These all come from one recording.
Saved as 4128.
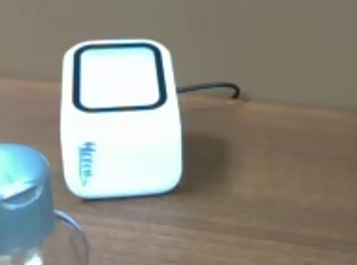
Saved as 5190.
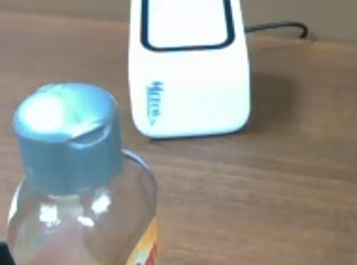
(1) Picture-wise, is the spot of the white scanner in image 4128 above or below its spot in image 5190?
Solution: Below
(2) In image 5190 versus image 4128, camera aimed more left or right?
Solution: Left
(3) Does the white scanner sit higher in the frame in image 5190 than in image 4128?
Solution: Yes
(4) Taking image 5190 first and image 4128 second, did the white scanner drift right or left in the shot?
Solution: Left
